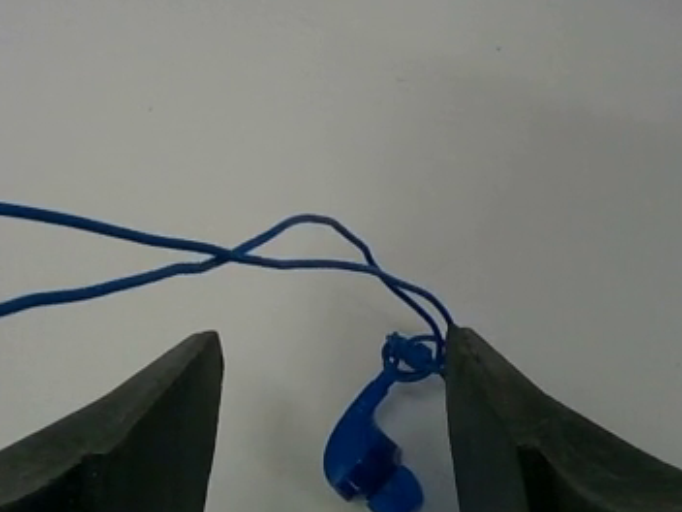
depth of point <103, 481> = 8cm
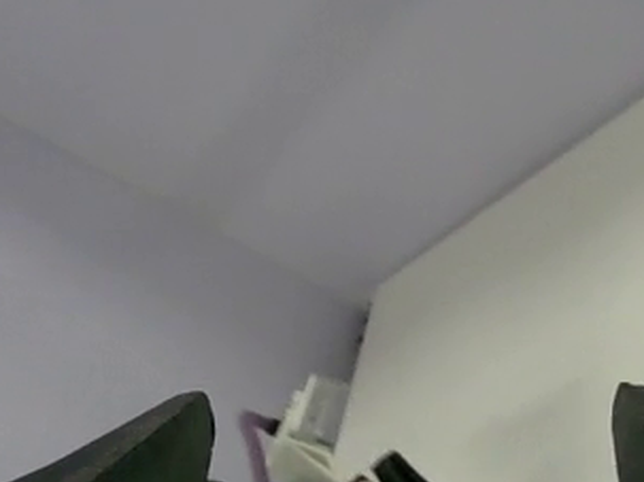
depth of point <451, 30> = 77cm
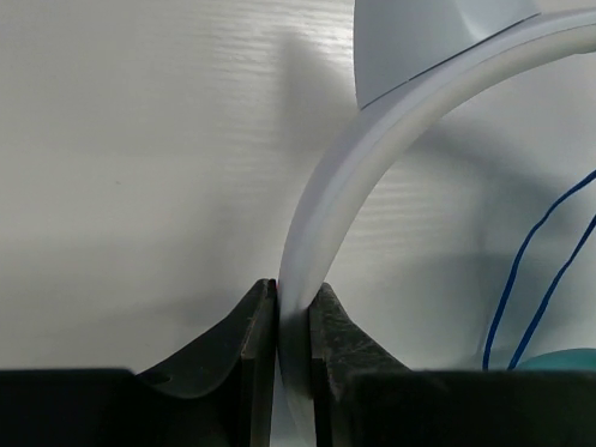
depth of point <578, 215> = 22cm
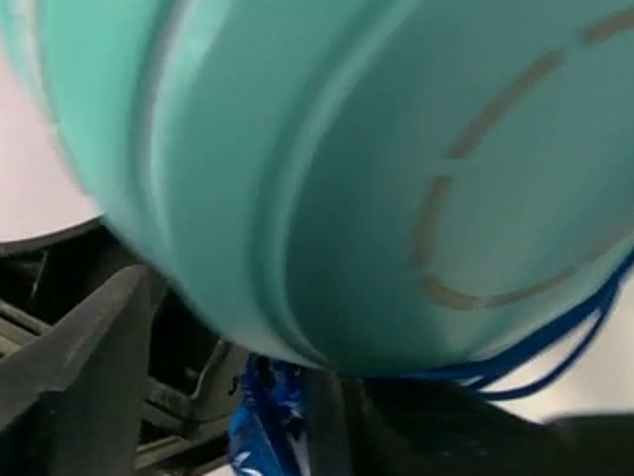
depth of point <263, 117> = 6cm
